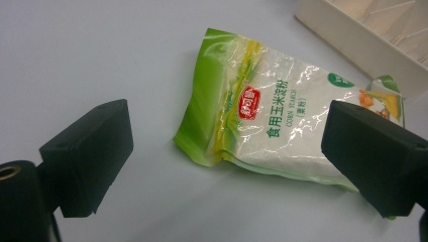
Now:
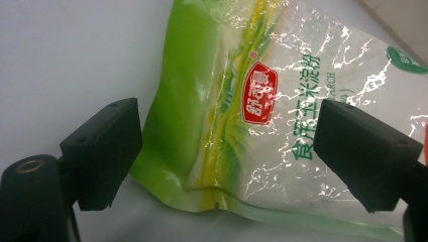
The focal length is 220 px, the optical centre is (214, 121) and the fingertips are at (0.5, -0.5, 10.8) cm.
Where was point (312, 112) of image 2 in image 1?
[280, 112]
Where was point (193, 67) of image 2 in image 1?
[209, 88]
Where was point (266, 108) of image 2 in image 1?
[253, 110]
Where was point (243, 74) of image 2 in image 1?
[239, 92]
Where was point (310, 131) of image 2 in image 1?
[279, 122]
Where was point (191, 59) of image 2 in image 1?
[208, 85]
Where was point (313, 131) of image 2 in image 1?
[280, 121]
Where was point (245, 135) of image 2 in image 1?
[239, 124]
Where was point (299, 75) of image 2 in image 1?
[273, 92]
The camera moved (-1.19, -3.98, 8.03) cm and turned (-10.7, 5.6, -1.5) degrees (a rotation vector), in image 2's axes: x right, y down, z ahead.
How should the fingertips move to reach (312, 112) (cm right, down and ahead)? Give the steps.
In image 1: (280, 112)
Lens distortion: small
With the camera's turn undone = (280, 112) rotated by (10.7, -5.6, 1.5) degrees = (259, 72)
Disparity in x = 259 - 312 = -53 px
Pixels from centre = 259 - 214 = 45 px
Depth = (focal length * move right - pixels from centre * move ahead) / disparity = (220 * (-1.19) - 45 * 8.03) / (-53) = (-261.8 - 361.35) / (-53) = -623.15 / (-53) = 11.8 cm
Right of the camera = (x - centre x) * depth / focal length = (312 - 214) * 11.8 / 220 = 5.3 cm
Down from the camera = (y - centre y) * depth / focal length = (112 - 121) * 11.8 / 220 = -0.5 cm
Offset = (right, down, depth) - fingertips = (5.3, -0.5, 11.8) - (0.5, -0.5, 10.8) = (4.8, 0.0, 1.0) cm
Between the fingers? maybe
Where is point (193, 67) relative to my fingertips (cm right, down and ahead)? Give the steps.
In image 1: (209, 88)
Lens distortion: small, but the parallax is too slight for a reliable depth
Depth by eye ≈ 11.5 cm
Right of the camera = (x - centre x) * depth / focal length = (193 - 214) * 11.5 / 220 = -1.1 cm
Down from the camera = (y - centre y) * depth / focal length = (67 - 121) * 11.5 / 220 = -2.8 cm
Offset = (right, down, depth) - fingertips = (-1.1, -2.8, 11.5) - (0.5, -0.5, 10.8) = (-1.6, -2.3, 0.7) cm
Between the fingers? no
